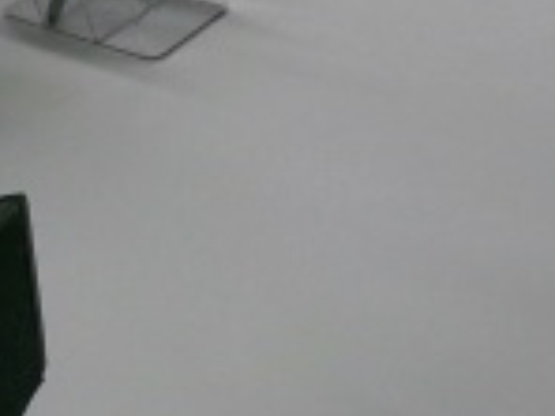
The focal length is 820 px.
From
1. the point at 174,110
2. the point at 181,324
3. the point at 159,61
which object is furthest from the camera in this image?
the point at 159,61

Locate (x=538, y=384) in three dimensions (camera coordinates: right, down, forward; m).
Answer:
(0.075, 0.051, 0.232)

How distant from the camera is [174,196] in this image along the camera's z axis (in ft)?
1.052

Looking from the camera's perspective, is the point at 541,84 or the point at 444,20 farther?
the point at 444,20

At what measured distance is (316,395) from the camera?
24.2cm

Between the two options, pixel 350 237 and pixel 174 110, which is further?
pixel 174 110

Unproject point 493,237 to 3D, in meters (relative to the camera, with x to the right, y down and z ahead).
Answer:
(0.074, 0.010, 0.277)

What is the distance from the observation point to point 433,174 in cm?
30.7

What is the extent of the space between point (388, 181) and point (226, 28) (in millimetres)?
151

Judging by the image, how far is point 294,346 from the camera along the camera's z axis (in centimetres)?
25.7

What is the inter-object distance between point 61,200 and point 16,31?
0.158 meters

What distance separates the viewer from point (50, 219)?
32.2 cm

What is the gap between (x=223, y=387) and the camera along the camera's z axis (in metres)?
0.250

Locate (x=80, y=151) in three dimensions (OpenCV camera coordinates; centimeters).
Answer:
(-8.3, -2.4, 35.3)

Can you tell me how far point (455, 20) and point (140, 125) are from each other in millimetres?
158

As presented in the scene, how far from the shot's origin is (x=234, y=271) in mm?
286

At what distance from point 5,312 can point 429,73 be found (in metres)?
0.298

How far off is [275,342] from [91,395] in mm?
58

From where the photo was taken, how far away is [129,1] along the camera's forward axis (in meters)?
0.381

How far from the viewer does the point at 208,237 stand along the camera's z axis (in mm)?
300

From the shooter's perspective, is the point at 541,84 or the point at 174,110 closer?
the point at 541,84

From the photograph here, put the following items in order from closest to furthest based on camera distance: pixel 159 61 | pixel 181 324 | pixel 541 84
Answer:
1. pixel 181 324
2. pixel 541 84
3. pixel 159 61

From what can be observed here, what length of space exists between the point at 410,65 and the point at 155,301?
0.163 meters
